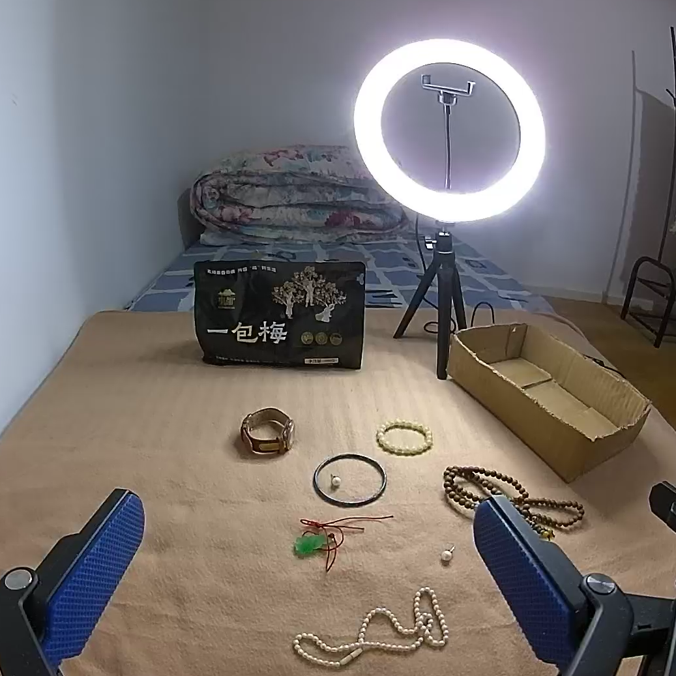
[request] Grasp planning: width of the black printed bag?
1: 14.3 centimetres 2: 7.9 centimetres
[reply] 1
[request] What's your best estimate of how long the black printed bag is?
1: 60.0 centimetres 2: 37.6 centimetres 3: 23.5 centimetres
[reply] 3
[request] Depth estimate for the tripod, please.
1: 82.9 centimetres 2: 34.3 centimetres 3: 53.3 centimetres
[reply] 3
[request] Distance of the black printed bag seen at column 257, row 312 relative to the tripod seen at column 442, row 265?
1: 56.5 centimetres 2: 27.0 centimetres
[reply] 2
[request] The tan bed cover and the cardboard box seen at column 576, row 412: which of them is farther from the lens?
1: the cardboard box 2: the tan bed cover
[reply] 1
